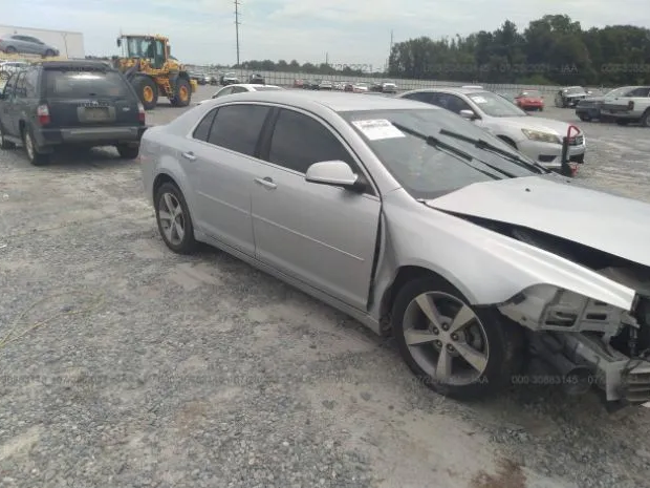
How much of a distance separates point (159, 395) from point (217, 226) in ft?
5.64

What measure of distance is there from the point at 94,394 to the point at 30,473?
0.60m

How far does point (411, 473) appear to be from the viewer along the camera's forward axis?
2.34m

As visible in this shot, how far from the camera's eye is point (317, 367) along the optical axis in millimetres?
3161

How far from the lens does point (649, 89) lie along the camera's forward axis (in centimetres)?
2133

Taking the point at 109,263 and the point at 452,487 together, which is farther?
the point at 109,263

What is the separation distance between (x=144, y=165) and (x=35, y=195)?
3.14 metres

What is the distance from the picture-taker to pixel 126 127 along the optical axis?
9357mm

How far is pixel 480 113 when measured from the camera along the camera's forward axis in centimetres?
923

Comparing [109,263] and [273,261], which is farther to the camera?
[109,263]

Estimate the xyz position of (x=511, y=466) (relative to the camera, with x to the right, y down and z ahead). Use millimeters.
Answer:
(848, 1013, 2386)

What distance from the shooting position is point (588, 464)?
2.40m

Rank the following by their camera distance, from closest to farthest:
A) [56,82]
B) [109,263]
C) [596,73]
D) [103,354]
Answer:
[103,354] < [109,263] < [56,82] < [596,73]

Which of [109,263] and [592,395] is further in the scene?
[109,263]

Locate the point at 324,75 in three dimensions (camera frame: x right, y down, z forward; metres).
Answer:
(-0.07, -24.21, 75.25)

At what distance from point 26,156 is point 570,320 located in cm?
1101

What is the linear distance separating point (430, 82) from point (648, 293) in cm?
7194

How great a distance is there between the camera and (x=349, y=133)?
3.30 metres

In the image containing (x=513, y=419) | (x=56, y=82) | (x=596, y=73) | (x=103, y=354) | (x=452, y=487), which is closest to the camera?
(x=452, y=487)

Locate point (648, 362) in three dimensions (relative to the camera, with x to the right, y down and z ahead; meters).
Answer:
(1.41, 0.52, 2.28)

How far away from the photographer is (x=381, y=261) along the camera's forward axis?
3.00 meters

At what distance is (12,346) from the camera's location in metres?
3.36

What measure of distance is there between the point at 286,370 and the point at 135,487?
109 cm
